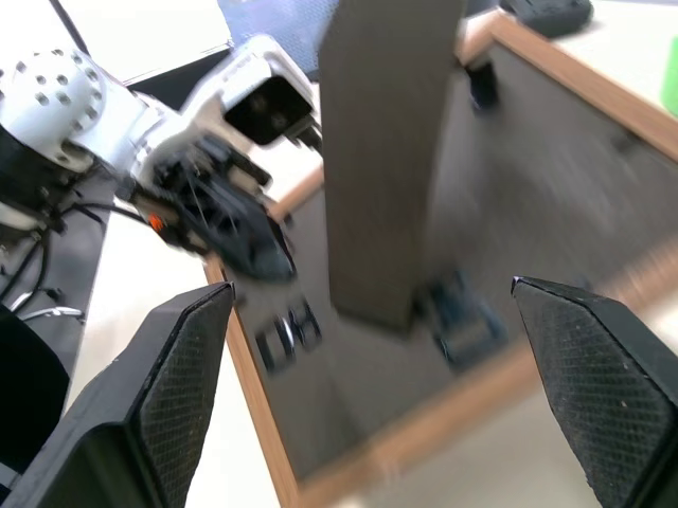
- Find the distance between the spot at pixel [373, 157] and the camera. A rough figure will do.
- Approximately 124 mm
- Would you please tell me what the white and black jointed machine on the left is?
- It appears to be a robot arm with a black gripper at its end.
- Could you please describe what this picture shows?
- A gripper's two dark jaws reach toward a grey-bottomed, wood-edged area holding a tall grey block and a few small dark items, with a white and black robot arm at the left.
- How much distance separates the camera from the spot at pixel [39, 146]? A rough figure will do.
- Approximately 233 mm
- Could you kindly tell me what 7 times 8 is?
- It's 56
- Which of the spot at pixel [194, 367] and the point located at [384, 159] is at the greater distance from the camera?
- The point located at [384, 159]
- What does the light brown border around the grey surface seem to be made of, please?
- Wood
